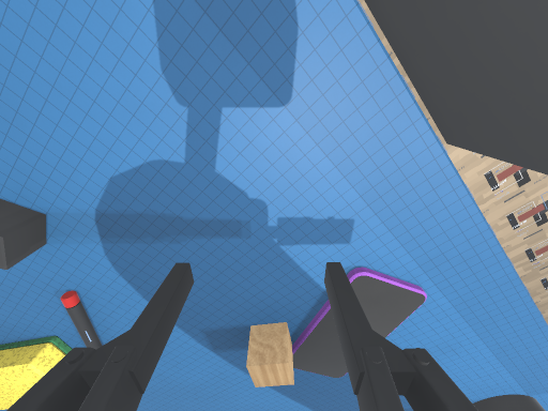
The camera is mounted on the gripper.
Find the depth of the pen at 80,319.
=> ~7.6 inches.
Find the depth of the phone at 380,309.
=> ~7.1 inches.
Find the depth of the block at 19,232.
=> ~5.4 inches.
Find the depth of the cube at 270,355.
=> ~7.1 inches.
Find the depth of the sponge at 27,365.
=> ~7.6 inches.
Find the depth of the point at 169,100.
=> ~4.6 inches.
